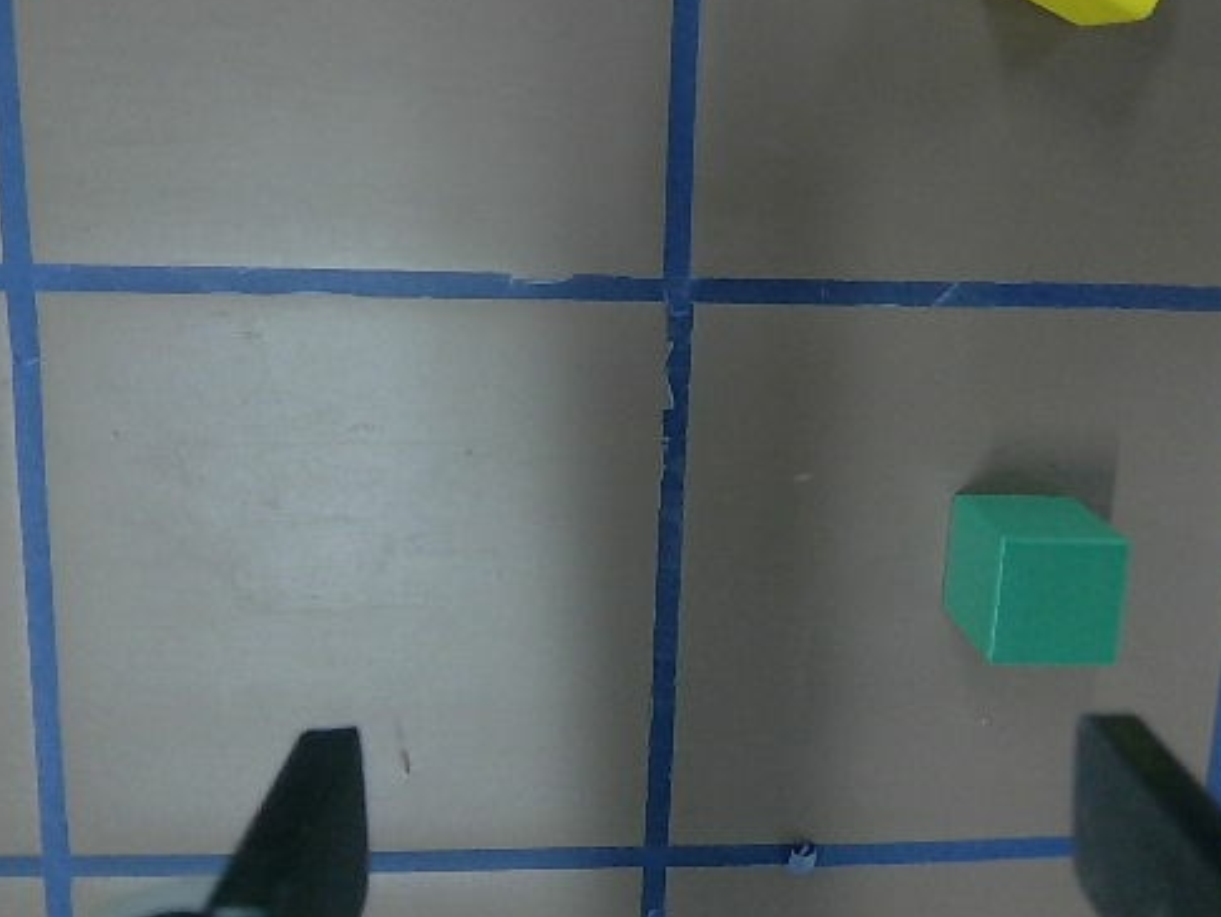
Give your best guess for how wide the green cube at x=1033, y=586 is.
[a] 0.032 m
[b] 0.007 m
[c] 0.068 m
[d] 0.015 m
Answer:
[c]
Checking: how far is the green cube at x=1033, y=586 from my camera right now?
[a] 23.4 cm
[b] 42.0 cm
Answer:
[b]
